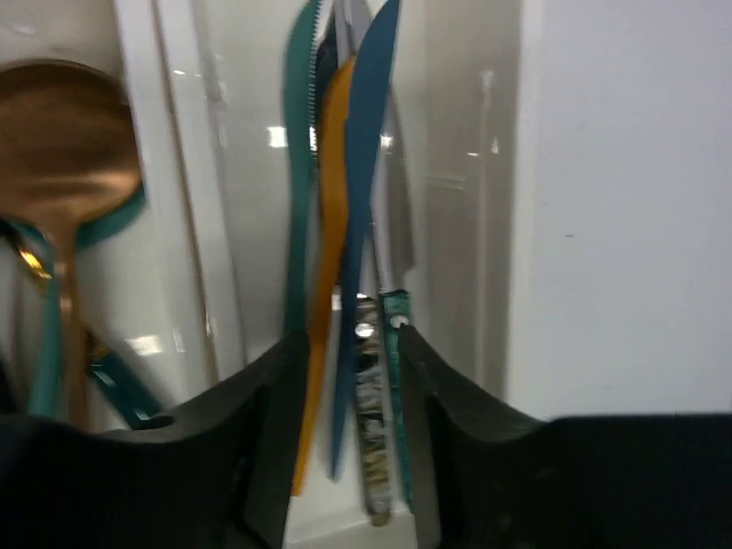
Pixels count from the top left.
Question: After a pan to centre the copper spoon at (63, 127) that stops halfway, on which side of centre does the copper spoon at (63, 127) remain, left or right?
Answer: left

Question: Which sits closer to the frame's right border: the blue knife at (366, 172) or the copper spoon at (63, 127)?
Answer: the blue knife

